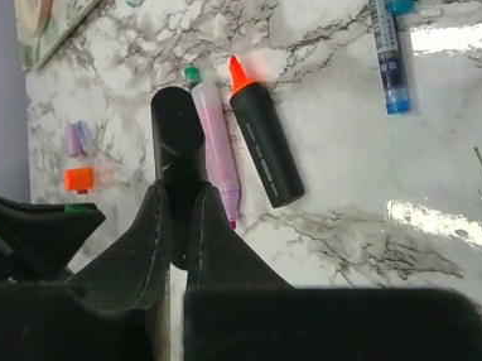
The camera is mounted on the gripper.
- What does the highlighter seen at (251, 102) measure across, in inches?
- It measures about 1 inch.
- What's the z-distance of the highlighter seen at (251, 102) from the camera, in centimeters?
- 30 centimeters, roughly.
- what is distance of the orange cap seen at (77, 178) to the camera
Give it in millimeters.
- It's 595 millimeters away.
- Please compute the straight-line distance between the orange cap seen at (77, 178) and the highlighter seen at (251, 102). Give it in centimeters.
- 36 centimeters or so.
